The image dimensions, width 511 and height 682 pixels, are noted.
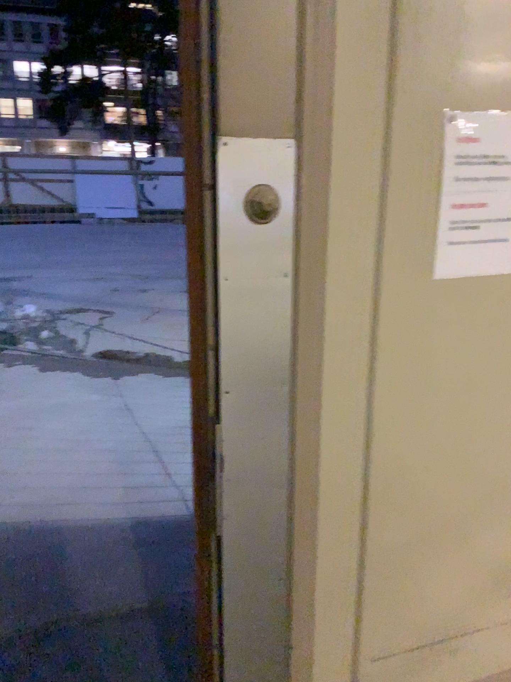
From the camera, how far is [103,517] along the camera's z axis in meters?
2.70

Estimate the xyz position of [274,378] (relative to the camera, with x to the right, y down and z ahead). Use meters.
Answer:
(0.04, 0.08, 1.00)

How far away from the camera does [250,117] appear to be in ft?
2.84

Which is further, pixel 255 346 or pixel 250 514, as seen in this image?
pixel 250 514

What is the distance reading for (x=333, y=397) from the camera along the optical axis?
41.7 inches

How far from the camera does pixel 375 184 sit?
0.98 m

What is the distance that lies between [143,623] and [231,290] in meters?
1.56

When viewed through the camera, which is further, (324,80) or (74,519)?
(74,519)

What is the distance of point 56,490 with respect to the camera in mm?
2967

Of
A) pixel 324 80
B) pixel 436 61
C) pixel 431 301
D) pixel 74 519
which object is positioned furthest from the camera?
pixel 74 519

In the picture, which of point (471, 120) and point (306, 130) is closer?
point (306, 130)

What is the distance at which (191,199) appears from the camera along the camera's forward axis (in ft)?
3.07

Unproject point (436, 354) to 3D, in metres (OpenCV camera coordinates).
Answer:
(0.36, 0.04, 1.11)

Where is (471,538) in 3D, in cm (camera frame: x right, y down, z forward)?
(48, 45, 125)

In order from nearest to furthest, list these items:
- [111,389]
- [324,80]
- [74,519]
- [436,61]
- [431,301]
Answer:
[324,80] → [436,61] → [431,301] → [74,519] → [111,389]

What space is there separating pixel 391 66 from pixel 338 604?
1.03 m

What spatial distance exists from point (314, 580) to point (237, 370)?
1.59ft

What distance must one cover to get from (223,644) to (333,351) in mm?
620

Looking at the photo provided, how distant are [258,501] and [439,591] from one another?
0.52m

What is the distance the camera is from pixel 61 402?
4.30 meters

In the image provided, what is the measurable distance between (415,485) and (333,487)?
0.19 m

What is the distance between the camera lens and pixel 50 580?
2232mm

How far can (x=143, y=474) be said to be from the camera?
3131mm
